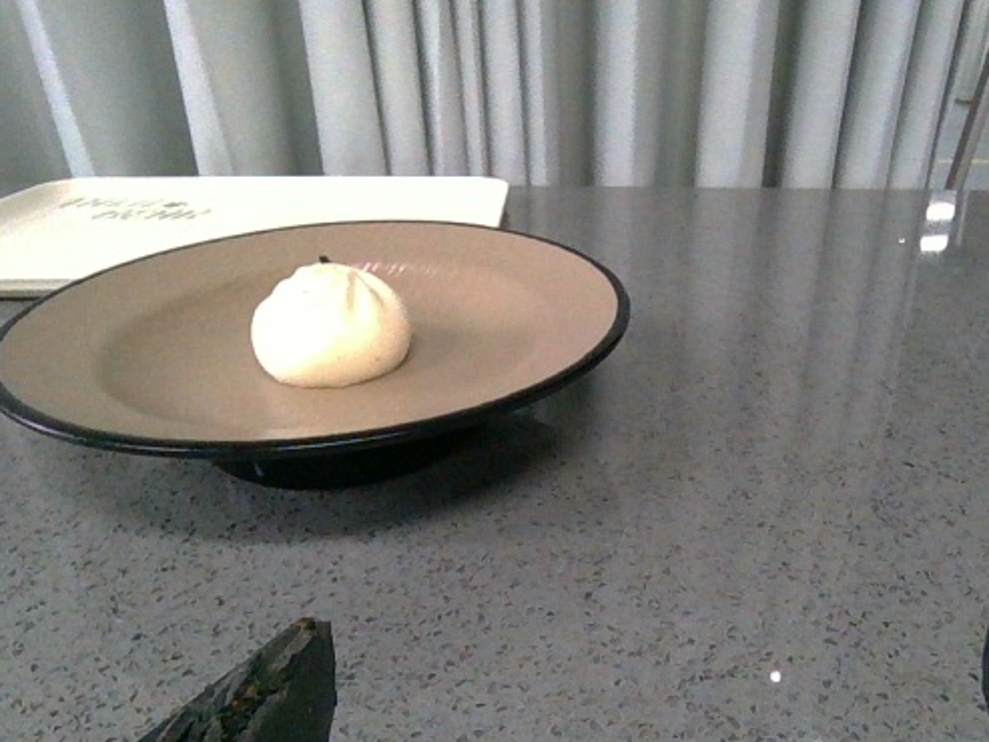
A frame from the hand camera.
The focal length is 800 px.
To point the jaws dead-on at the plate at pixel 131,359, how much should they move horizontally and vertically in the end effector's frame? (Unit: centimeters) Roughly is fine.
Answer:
Left: 18cm and down: 5cm.
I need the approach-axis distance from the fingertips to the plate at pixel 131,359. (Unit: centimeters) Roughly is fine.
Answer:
20cm.
